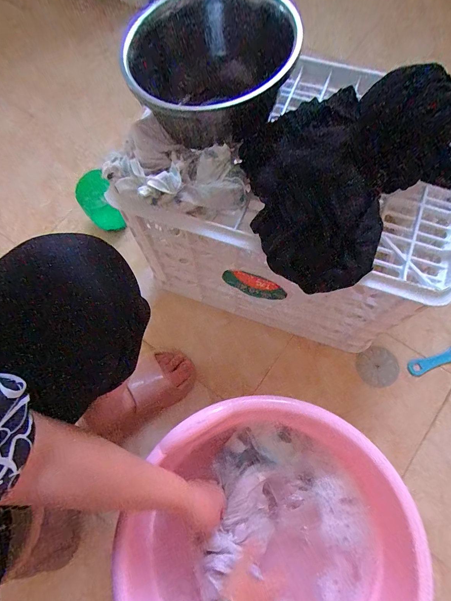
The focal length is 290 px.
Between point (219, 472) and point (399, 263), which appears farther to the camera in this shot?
point (219, 472)

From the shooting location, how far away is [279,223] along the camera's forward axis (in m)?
0.376

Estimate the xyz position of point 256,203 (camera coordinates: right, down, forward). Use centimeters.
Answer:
(4.0, -12.1, 40.1)

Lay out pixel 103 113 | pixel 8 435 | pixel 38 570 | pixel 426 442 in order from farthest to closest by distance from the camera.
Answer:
pixel 103 113, pixel 426 442, pixel 38 570, pixel 8 435

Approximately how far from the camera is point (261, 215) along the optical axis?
37.7 cm

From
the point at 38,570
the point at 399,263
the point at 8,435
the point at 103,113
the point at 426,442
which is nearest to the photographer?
the point at 8,435

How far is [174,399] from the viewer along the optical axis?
53.9 cm

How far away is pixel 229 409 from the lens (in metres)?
0.404

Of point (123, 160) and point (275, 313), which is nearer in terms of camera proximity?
point (123, 160)

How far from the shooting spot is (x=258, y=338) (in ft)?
1.967

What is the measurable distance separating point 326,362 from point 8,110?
920 millimetres

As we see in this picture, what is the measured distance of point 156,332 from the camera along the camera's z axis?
0.588 metres

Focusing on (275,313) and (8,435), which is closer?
(8,435)

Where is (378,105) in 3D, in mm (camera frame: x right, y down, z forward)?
(175, -218, 370)

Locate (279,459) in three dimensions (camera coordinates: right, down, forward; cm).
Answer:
(8.5, 25.6, 43.8)

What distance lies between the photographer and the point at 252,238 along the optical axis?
0.384 m

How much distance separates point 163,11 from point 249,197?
25.7cm

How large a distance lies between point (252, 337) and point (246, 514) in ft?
1.031

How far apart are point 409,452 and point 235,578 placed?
0.369 meters

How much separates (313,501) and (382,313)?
300 millimetres

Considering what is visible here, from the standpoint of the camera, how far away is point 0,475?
183 millimetres

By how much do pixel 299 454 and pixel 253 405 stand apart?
0.404ft

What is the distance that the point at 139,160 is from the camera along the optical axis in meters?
0.392
